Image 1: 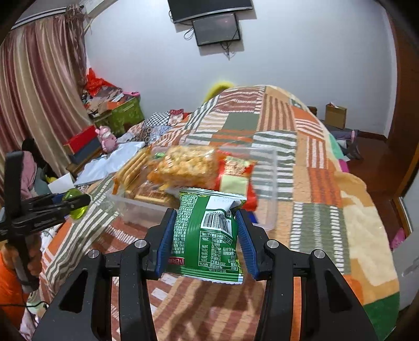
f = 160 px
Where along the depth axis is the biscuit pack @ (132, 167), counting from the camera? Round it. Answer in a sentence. The range from the camera to the biscuit pack @ (132, 167) is 25 centimetres.
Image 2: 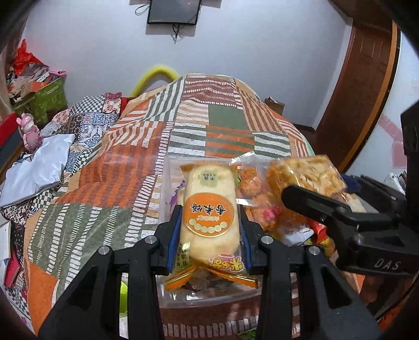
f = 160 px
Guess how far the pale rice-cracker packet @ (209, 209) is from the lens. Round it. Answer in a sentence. The pale rice-cracker packet @ (209, 209) is at a depth of 9 centimetres.
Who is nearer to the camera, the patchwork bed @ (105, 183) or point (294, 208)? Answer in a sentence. Between the patchwork bed @ (105, 183) and point (294, 208), the one closer to the camera is point (294, 208).
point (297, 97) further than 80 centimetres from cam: Yes.
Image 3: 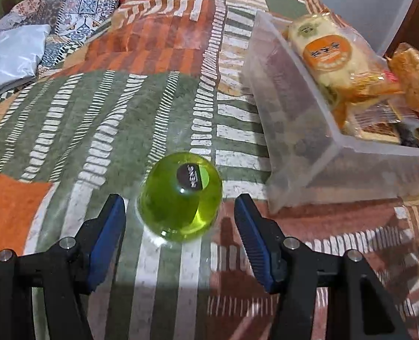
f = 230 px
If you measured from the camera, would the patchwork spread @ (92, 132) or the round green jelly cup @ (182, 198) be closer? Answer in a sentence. The nearer to the camera, of the patchwork spread @ (92, 132) and the round green jelly cup @ (182, 198), is the round green jelly cup.
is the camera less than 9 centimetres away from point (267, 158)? No.
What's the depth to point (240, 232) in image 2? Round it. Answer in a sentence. The distance from the camera to point (240, 232) in image 2 is 9 centimetres.
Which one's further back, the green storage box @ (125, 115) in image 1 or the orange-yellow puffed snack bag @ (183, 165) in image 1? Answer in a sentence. Out of the green storage box @ (125, 115) in image 1 and the orange-yellow puffed snack bag @ (183, 165) in image 1, the one further from the camera is the green storage box.
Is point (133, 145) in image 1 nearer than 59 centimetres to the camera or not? No.
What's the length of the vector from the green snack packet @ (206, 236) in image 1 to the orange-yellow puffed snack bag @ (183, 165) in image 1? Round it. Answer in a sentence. The estimated distance from the orange-yellow puffed snack bag @ (183, 165) in image 1 to the green snack packet @ (206, 236) in image 1 is 11 centimetres.
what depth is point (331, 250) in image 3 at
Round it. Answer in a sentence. Looking through the camera, point (331, 250) in image 3 is about 13 centimetres away.
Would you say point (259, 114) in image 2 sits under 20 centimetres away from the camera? No.
